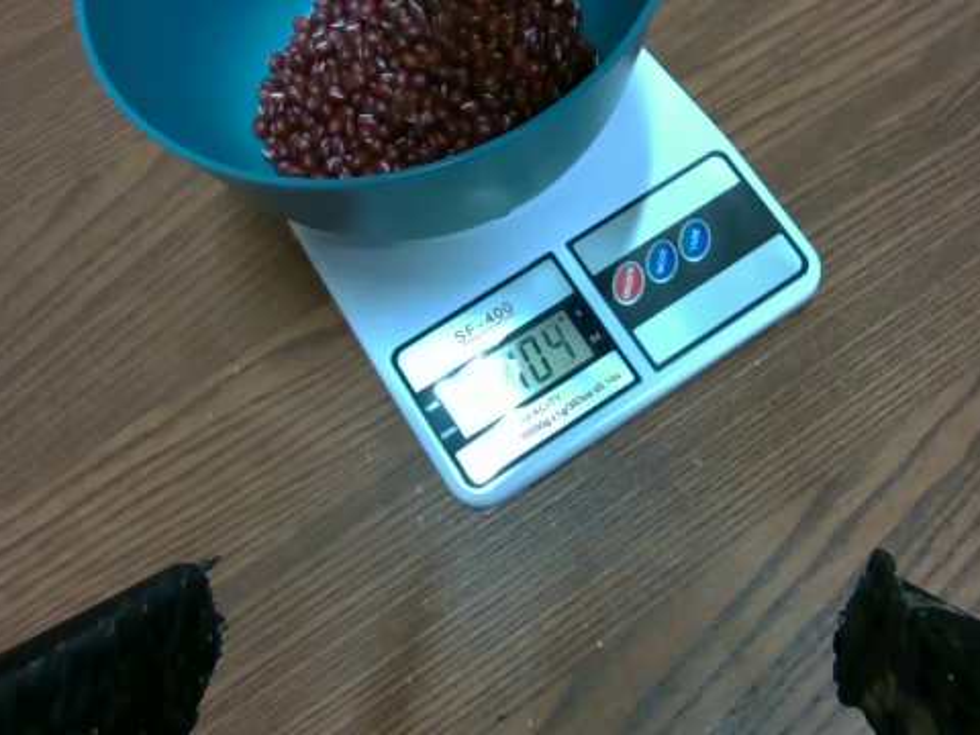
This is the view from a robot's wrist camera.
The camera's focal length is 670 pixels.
- How far is it from the fingertips to the display at (535, 358)?
- ~13.8 cm
- How far is it from the fingertips to the bowl at (178, 52)?
- ~21.0 cm
